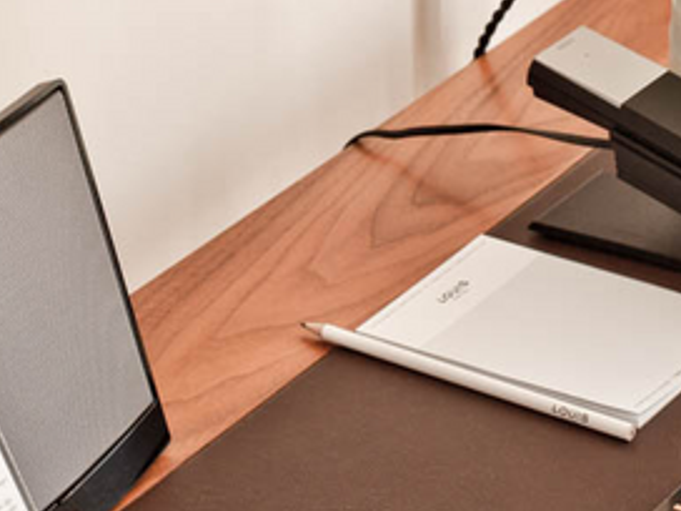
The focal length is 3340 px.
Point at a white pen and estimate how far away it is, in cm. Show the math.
Location: (474, 379)
Endpoints: (304, 324), (634, 432)
Size in the image = sqrt((634 - 304)^2 + (432 - 324)^2) = 347 px
Physical size ≈ 14.5 cm
Depth = focal length * physical size / size in the image = 3340 * 14.5 / 347 = 139.6 cm
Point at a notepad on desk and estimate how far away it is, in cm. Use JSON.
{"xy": [549, 336], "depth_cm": 141.9}
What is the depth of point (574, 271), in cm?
146.7
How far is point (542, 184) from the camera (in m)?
1.559
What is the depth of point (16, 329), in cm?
128.9
